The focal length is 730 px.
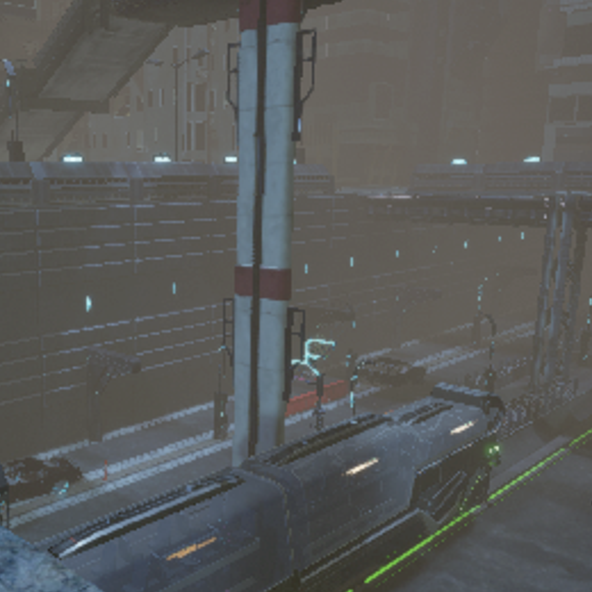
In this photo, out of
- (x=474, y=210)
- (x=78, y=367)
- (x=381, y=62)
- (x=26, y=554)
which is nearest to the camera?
(x=26, y=554)

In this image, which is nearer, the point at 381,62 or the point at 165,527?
the point at 165,527

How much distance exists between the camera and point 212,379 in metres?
43.9

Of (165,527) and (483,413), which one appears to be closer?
(165,527)

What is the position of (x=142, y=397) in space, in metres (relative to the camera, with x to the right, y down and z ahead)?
(-8.64, 5.66, 39.31)

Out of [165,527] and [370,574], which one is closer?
[165,527]

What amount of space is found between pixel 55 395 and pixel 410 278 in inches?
1363

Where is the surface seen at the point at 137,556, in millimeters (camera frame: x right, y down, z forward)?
(-4171, 6856, 18273)

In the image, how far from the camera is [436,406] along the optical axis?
97.5ft

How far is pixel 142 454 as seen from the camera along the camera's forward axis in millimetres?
34756

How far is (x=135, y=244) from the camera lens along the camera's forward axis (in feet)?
123

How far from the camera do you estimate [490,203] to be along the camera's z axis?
4923cm

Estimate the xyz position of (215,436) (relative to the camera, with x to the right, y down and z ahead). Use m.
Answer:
(-4.37, 7.33, 37.45)

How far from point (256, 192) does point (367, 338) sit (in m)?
33.4

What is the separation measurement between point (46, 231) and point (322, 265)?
23047mm

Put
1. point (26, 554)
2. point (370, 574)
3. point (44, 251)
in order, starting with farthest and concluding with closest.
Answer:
point (44, 251) → point (370, 574) → point (26, 554)

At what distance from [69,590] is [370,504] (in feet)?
86.8

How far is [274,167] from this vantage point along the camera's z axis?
25399mm

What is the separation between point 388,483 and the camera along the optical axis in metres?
27.4

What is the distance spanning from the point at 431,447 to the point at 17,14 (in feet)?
131

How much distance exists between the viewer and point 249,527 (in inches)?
793

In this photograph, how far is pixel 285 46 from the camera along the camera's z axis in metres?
24.6

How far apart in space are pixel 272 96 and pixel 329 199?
26116 mm
